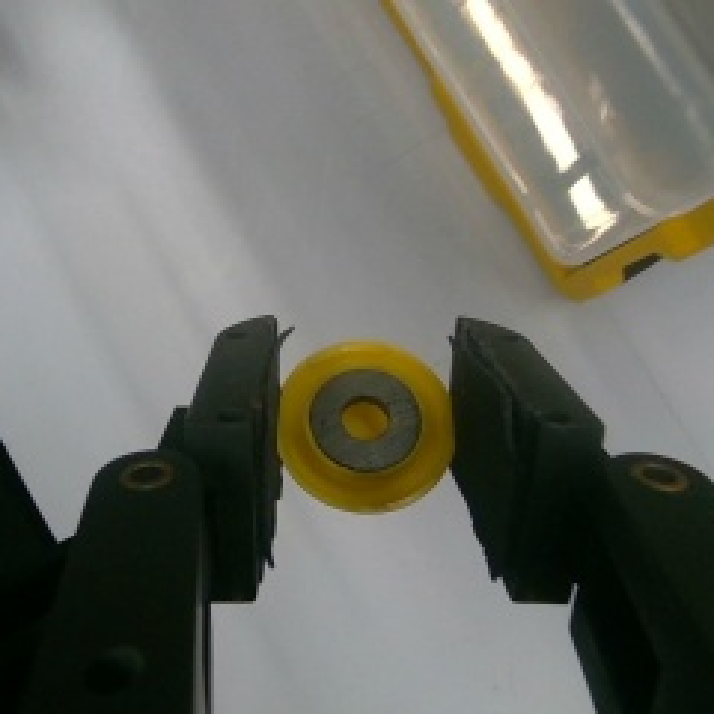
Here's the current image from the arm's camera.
Question: the depth at the small yellow wheel? Roughly is fine.
Answer: 10cm

Question: camera to the grey washer distance pls
Roughly is fine.
Answer: 10cm

